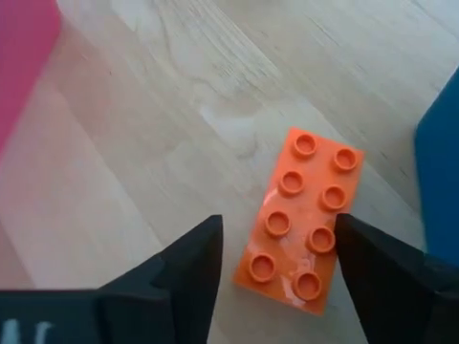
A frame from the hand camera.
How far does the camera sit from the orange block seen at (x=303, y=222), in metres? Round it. I'd estimate 0.11 meters.
